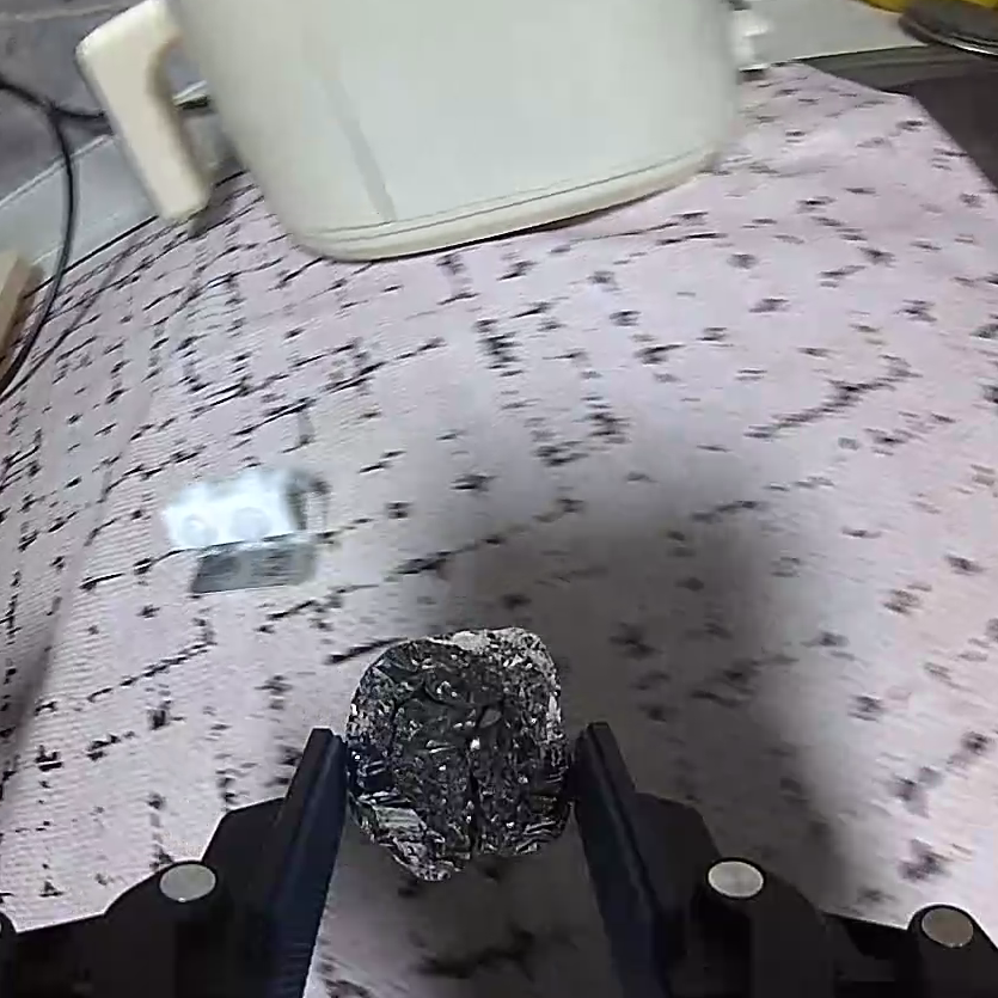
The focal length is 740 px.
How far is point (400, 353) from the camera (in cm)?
24.4
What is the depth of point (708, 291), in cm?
21.5
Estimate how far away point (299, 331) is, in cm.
26.8
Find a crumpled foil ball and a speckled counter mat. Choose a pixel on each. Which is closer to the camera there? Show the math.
Crumpled foil ball: at (457, 764), depth ≈ 11.1 cm
Speckled counter mat: at (815, 513), depth ≈ 16.9 cm
Comparison: 11.1 < 16.9
Closer: crumpled foil ball
